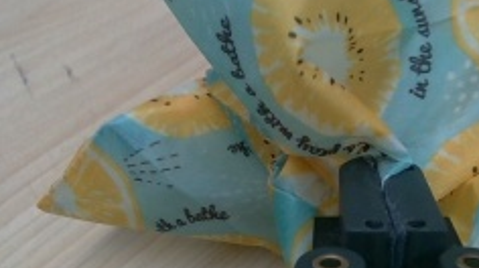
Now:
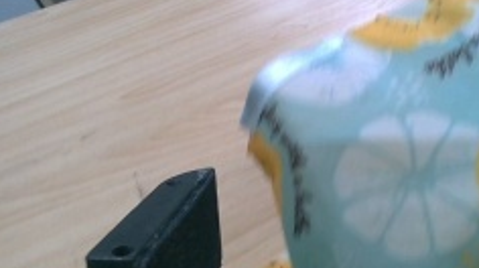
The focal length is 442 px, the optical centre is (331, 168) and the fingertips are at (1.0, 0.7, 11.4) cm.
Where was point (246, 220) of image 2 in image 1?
[140, 80]
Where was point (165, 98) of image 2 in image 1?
out of view
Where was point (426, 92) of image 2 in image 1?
out of view
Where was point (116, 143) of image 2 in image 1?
out of view
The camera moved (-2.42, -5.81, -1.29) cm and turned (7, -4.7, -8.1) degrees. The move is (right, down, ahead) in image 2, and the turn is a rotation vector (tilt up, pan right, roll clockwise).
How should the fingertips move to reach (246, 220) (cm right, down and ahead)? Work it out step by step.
Same point in image 1: (140, 80)
Lens distortion: small
With the camera's turn undone = (140, 80) rotated by (-7, 4.7, 8.1) degrees = (195, 115)
Disparity in y = 115 - 220 = -105 px
Pixels from centre = 115 - 168 = -53 px
Depth = (focal length * move down - pixels from centre * move ahead) / disparity = (442 * (-5.81) - (-53) * (-1.29)) / (-105) = (-2568.02 - 68.37) / (-105) = -2636.39 / (-105) = 25.1 cm
Right of the camera = (x - centre x) * depth / focal length = (246 - 331) * 25.1 / 442 = -4.8 cm
Down from the camera = (y - centre y) * depth / focal length = (220 - 168) * 25.1 / 442 = 3.0 cm
Offset = (right, down, depth) - fingertips = (-4.8, 3.0, 25.1) - (1.0, 0.7, 11.4) = (-5.8, 2.3, 13.7) cm
Between the fingers? no
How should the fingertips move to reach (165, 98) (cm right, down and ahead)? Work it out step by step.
Same point in image 1: out of view, so can't triangulate
Estimated depth ≈ 32.0 cm
Right of the camera = (x - centre x) * depth / focal length = (165 - 331) * 32.0 / 442 = -12.0 cm
Down from the camera = (y - centre y) * depth / focal length = (98 - 168) * 32.0 / 442 = -5.1 cm
Offset = (right, down, depth) - fingertips = (-12.0, -5.1, 32.0) - (1.0, 0.7, 11.4) = (-13.0, -5.8, 20.6) cm
Between the fingers? no
